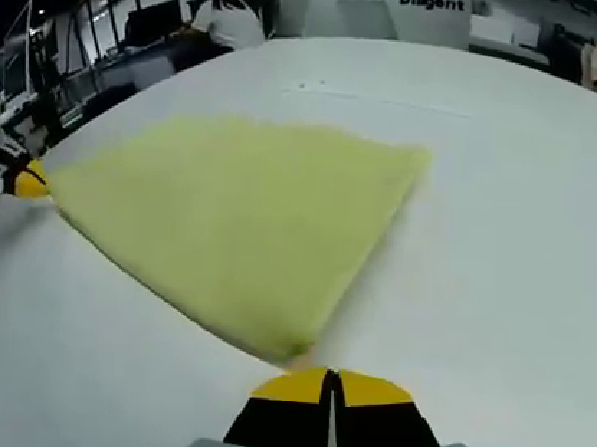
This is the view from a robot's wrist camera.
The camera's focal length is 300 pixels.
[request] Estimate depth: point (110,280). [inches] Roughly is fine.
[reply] 7in
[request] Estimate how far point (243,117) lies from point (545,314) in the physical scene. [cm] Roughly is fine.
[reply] 37cm
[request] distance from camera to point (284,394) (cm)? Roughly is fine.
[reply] 8cm
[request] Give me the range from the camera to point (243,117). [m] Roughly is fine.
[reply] 0.37m
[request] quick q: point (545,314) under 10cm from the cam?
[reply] No
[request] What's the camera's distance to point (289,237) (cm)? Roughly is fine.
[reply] 19cm
